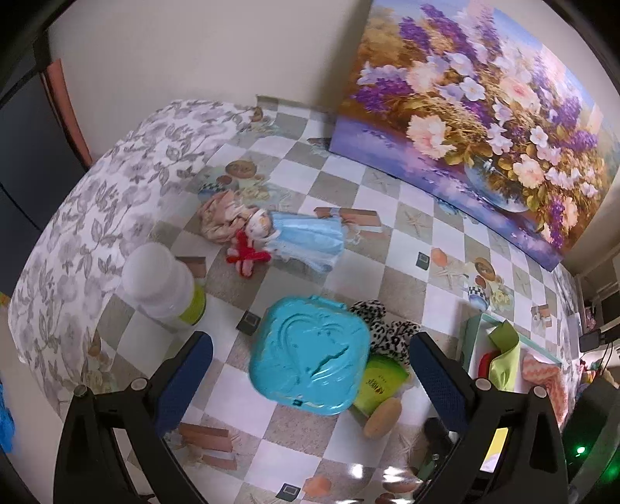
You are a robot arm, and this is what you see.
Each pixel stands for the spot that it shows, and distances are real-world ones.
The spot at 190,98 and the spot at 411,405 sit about 30.6 in from each other.
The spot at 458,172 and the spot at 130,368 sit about 22.0 in from each other.
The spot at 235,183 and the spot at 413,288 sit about 11.6 in from each other.
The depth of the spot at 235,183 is 13.1 in.
